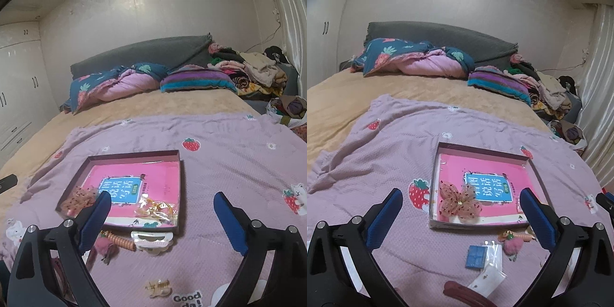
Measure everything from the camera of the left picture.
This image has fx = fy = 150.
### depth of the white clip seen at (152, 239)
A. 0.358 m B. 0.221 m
B

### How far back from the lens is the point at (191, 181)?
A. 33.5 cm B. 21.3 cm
A

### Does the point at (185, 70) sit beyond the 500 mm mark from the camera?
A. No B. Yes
B

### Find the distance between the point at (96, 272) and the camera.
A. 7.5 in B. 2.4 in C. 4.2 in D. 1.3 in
A

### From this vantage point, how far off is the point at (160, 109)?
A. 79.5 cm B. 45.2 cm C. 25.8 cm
A

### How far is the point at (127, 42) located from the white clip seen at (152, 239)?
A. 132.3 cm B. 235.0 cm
B

